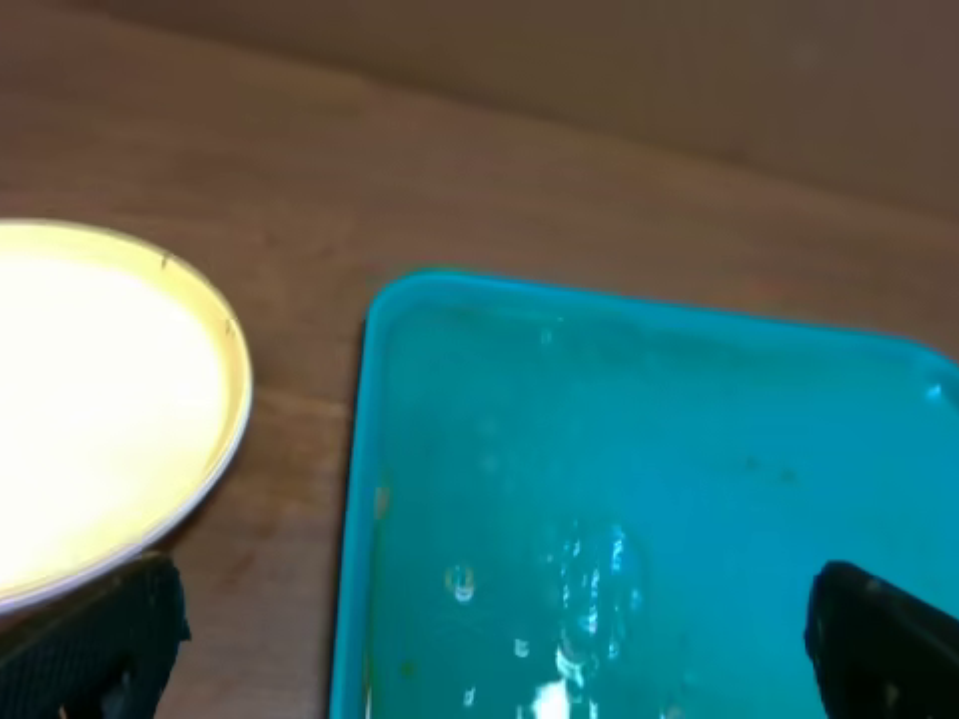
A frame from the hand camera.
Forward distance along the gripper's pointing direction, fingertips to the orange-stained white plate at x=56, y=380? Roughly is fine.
7 inches
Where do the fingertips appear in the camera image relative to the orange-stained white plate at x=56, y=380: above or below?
Below
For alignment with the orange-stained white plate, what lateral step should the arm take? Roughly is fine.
Left by 7 inches
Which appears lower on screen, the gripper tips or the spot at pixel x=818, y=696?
The spot at pixel x=818, y=696
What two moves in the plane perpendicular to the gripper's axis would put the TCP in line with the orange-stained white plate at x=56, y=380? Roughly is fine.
Left by 7 inches / down by 2 inches
